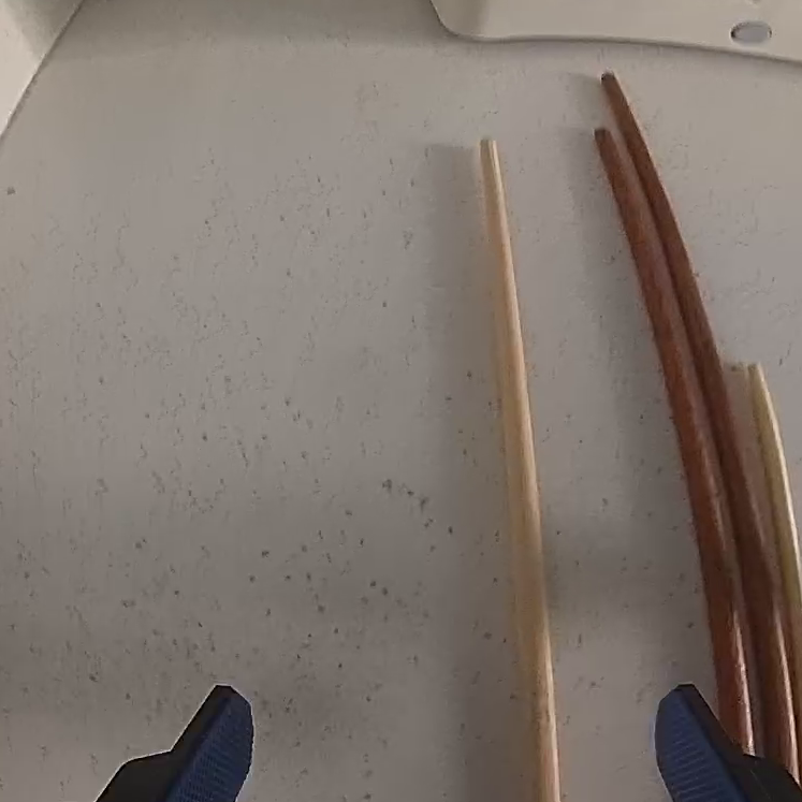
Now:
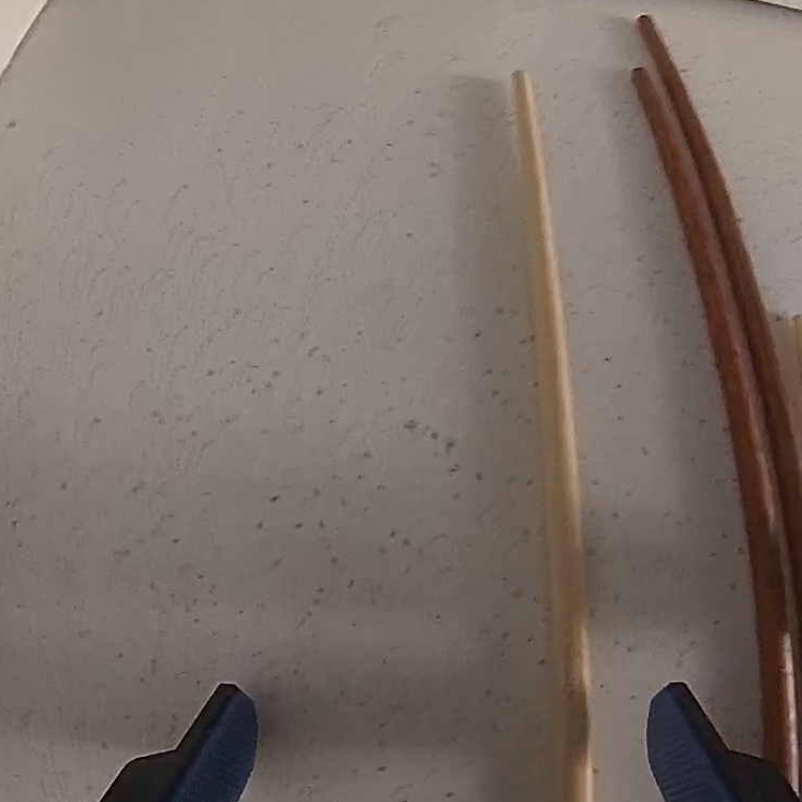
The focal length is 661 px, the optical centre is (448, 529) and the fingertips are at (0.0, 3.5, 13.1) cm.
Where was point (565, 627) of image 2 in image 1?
[531, 669]
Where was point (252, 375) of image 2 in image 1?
[242, 439]
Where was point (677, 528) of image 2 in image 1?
[635, 573]
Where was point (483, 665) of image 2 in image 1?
[458, 702]
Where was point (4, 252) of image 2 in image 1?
[9, 320]
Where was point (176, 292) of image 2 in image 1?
[171, 362]
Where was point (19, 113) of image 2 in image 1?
[18, 179]
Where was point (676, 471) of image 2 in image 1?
[634, 519]
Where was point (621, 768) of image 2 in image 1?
[588, 792]
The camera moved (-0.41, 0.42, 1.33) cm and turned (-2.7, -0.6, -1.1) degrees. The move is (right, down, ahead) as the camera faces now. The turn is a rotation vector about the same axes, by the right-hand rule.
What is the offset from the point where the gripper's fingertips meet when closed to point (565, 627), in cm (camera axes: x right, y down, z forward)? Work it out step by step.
In image 1: (531, 669)
Lens distortion: small
With the camera's turn undone = (531, 669) rotated by (2.7, 0.6, 1.1) degrees = (535, 639)
Disparity in x = 535 − 565 = -30 px
Pixels from centre = 535 − 448 = 87 px
Depth = (focal length × move right − pixels from centre × move ahead) / disparity = (661 × (-0.41) − 87 × 1.33) / (-30) = (-271.01 − 115.71) / (-30) = -386.72 / (-30) = 12.9 cm
Right of the camera = (x − centre x) × depth / focal length = (565 − 448) × 12.9 / 661 = 2.3 cm
Down from the camera = (y − centre y) × depth / focal length = (627 − 529) × 12.9 / 661 = 1.9 cm
Offset = (right, down, depth) − fingertips = (2.3, 1.9, 12.9) − (0.0, 3.5, 13.1) = (2.3, -1.6, -0.2) cm
Is that point where the fingertips would close? maybe
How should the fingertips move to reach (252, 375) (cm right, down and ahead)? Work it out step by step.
In image 1: (242, 439)
Lens distortion: too large to triangulate
Estimated depth ≈ 13.1 cm
Right of the camera ≈ -4.1 cm
Down from the camera ≈ -3.2 cm
Offset = (right, down, depth) − fingertips = (-4.1, -3.2, 13.1) − (0.0, 3.5, 13.1) = (-4.1, -6.7, 0.0) cm
Is that point where the fingertips would close? no
